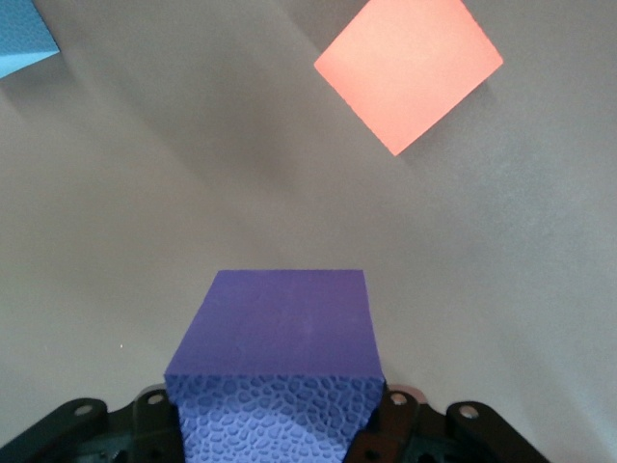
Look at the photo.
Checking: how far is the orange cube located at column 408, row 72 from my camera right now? 16.9 centimeters
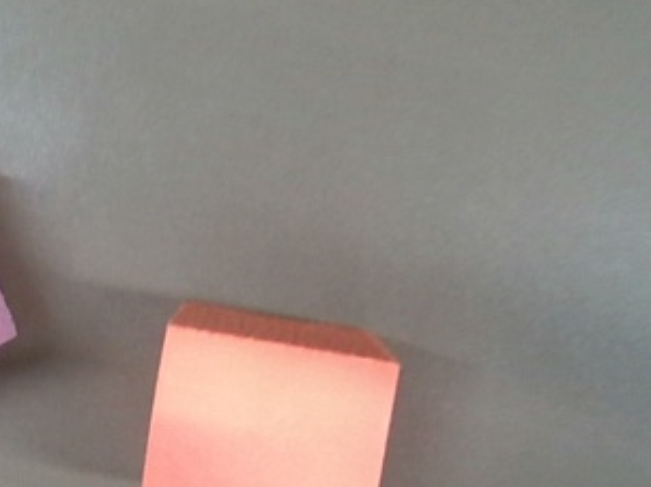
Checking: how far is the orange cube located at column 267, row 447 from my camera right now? 20.6 centimeters
